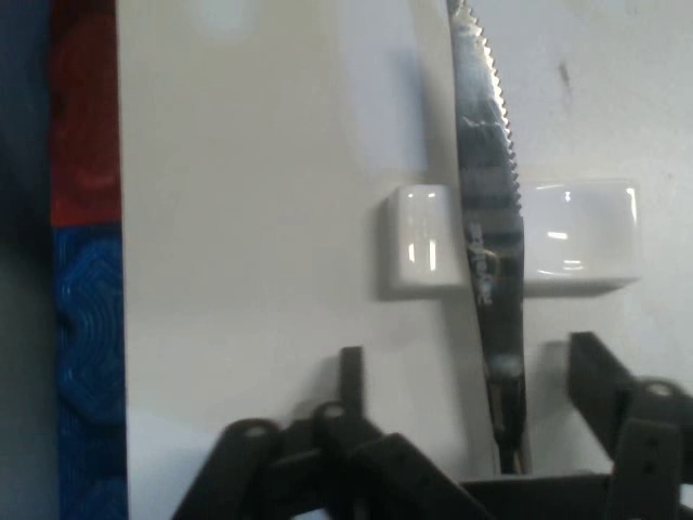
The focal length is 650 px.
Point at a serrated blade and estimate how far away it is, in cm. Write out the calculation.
Pixel: (492, 221)
Edge pixels: (465, 238), (523, 231)
Span in the image = √((523 − 465)² + (238 − 231)²) = 58 px
Actual span ≈ 1.7 cm
Distance = focal length × actual span / span in the image = 650 × 1.7 / 58 = 19.1 cm
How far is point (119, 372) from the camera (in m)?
0.425
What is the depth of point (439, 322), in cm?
21.1
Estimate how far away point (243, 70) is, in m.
0.224
